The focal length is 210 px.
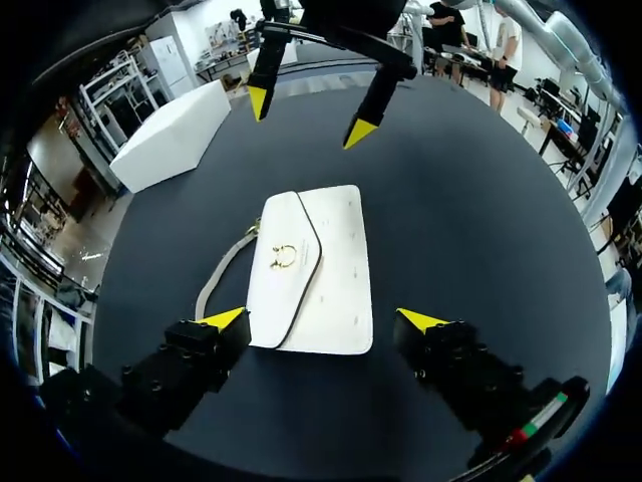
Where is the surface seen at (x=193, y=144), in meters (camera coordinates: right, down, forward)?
(-0.335, -0.250, 0.445)

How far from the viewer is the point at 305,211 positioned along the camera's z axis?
0.263 m

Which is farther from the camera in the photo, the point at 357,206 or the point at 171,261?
the point at 171,261

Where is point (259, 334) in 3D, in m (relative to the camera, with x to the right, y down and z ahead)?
(-0.061, 0.096, 0.192)

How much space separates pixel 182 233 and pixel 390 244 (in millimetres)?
375

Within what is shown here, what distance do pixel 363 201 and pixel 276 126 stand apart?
14.11 inches

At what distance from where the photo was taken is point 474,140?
0.392m

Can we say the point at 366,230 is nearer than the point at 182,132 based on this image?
Yes

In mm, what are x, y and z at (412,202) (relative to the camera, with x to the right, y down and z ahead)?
(148, -60, 316)

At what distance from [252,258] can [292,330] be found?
0.477 ft

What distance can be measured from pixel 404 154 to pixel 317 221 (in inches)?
10.35

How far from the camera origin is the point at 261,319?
198mm

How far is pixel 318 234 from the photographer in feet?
0.792

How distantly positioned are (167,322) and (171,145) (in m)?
0.412

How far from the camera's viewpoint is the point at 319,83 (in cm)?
67.9

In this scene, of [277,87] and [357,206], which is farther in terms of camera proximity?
[277,87]

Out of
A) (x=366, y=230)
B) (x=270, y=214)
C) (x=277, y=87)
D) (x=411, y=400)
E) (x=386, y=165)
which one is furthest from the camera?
(x=277, y=87)

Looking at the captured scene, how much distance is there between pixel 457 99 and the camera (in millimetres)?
528

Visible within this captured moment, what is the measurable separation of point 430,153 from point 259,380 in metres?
0.493

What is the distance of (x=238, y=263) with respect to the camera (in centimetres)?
30.0

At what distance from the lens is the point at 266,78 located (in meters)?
0.154

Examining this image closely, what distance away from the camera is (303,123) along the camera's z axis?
1.627 feet

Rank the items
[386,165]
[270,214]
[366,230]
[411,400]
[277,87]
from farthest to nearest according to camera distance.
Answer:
[277,87], [386,165], [366,230], [270,214], [411,400]
